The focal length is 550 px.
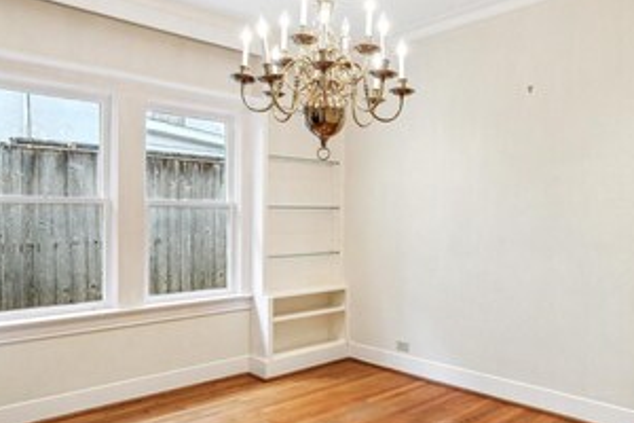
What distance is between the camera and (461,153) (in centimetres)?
427

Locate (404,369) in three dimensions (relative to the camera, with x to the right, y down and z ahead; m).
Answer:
(0.78, 1.37, 4.66)

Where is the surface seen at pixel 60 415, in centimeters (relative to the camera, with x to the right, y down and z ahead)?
(-169, 137, 377)

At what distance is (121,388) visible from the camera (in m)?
4.05

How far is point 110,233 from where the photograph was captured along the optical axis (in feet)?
13.5

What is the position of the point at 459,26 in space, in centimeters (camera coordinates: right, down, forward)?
(114, -145, 430)

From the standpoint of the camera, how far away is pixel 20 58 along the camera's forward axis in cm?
368

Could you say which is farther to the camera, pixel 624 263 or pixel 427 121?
pixel 427 121

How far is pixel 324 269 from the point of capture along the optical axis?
17.2ft

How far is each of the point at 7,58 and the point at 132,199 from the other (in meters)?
1.17

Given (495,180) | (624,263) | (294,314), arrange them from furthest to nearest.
(294,314) > (495,180) > (624,263)

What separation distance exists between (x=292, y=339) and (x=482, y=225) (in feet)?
6.71

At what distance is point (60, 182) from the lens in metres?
3.93

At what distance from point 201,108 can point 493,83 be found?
2.32 metres

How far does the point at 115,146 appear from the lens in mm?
4108

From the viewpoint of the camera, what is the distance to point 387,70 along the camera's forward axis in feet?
7.50

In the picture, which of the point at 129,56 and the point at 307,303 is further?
the point at 307,303

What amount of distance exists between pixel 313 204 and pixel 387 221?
731 millimetres

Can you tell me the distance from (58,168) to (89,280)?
0.81m

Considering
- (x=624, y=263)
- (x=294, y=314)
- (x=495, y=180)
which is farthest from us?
(x=294, y=314)

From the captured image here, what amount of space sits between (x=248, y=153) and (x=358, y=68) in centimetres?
248

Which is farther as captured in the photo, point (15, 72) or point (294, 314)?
point (294, 314)

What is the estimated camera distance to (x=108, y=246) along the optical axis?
412 cm
